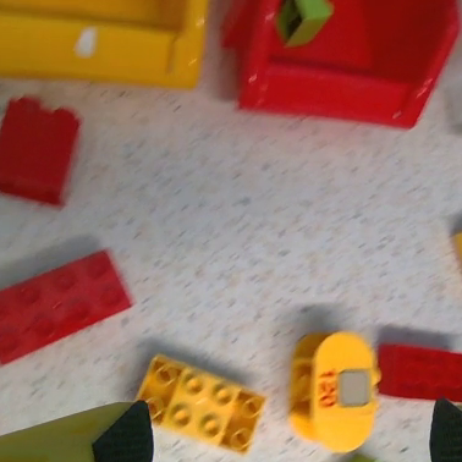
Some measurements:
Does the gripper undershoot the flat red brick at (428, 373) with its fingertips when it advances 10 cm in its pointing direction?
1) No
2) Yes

2)

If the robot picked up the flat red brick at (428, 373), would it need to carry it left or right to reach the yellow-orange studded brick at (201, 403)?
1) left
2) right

1)

